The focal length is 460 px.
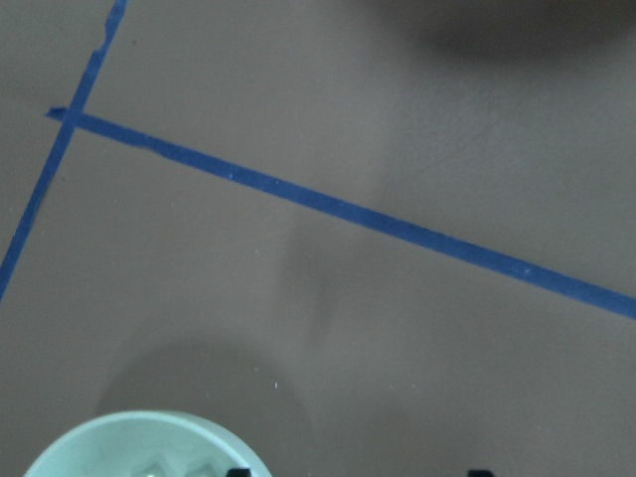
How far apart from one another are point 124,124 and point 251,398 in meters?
0.178

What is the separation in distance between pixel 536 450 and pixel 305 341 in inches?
4.89

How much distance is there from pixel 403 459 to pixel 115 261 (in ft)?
0.628

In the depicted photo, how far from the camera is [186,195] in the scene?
0.874 feet

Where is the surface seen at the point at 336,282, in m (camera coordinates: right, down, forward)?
(0.009, 0.025, 0.247)

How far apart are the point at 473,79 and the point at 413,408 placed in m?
0.178

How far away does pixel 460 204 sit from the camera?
9.56 inches

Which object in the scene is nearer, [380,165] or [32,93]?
[380,165]

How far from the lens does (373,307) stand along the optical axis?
24.2 centimetres

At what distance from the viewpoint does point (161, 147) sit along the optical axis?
0.273 metres

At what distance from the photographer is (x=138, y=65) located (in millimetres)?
283

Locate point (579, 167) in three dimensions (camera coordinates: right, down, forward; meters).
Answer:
(0.134, -0.036, 0.237)

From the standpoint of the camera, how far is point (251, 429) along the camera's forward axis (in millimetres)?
243

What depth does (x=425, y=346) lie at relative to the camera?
236mm

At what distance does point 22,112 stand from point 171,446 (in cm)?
22.4

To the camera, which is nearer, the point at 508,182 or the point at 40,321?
the point at 508,182

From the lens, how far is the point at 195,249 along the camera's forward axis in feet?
0.857

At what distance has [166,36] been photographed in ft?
0.927

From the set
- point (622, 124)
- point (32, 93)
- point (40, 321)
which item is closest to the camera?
point (622, 124)

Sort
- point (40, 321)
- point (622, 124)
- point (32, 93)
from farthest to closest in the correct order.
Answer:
point (32, 93) → point (40, 321) → point (622, 124)

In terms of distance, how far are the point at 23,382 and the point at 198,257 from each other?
0.126m

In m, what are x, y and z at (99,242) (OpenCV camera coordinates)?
(-0.129, 0.004, 0.270)

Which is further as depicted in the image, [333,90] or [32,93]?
[32,93]
